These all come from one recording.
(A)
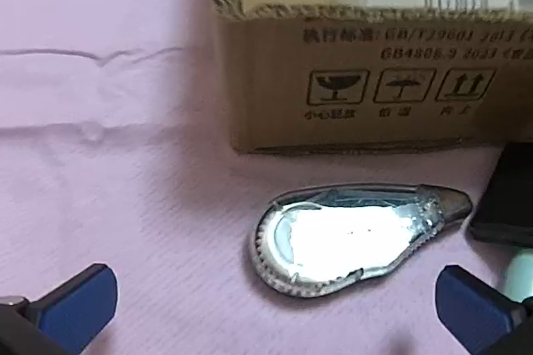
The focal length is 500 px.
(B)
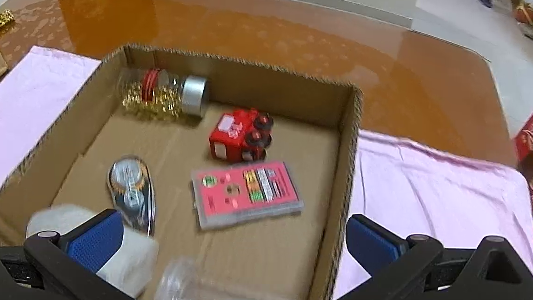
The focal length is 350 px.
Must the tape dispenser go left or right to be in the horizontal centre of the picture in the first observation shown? left
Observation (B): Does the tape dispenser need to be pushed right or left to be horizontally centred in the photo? right
